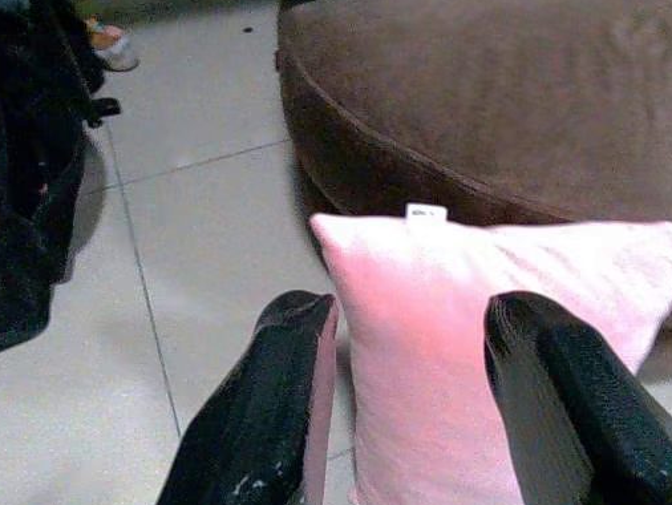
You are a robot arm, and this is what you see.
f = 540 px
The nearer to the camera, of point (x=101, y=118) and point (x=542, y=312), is point (x=542, y=312).
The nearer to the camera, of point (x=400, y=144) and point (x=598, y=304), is point (x=598, y=304).
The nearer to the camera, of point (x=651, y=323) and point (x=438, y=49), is point (x=651, y=323).
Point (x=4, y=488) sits 624 mm from the camera.
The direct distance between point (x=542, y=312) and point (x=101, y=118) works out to 1075 mm.
